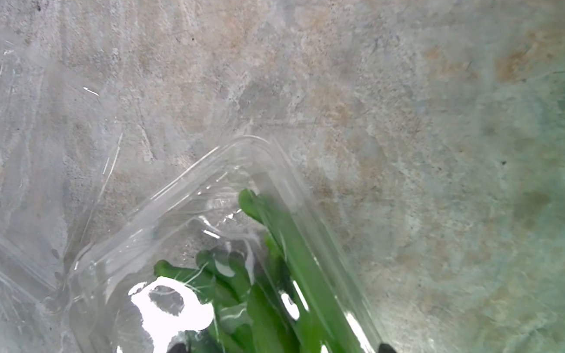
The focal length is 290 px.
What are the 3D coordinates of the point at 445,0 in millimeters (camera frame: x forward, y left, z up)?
(144, -80, 80)

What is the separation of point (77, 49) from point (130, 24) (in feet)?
0.172

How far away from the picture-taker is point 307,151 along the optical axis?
17.1cm

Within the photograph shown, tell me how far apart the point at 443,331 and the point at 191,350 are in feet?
0.449

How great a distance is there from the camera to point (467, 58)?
14.2 centimetres

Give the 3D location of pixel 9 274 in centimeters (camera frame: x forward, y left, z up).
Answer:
(27.1, 24.9, -8.4)

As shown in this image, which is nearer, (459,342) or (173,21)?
(459,342)

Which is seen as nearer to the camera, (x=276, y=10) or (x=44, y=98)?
(x=276, y=10)

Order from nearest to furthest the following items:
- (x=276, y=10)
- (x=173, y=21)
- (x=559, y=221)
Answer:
(x=559, y=221), (x=276, y=10), (x=173, y=21)

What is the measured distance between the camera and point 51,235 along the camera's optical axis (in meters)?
0.248

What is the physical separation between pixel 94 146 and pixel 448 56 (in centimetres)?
24.0

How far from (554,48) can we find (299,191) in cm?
13.5

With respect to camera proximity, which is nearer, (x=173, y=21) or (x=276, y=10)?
(x=276, y=10)

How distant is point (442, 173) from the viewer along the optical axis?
14.7 cm

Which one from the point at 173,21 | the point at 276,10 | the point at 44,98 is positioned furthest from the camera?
the point at 44,98

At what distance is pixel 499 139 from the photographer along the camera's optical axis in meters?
0.138

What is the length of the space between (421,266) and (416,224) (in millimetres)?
21

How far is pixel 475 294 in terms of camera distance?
5.66 inches

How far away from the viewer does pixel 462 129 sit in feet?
0.471

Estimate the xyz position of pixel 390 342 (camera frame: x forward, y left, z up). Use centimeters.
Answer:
(15.9, -6.1, -8.8)

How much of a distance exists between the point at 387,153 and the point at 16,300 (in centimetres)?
34.1

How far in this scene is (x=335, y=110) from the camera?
0.539 feet

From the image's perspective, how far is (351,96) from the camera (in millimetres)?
161
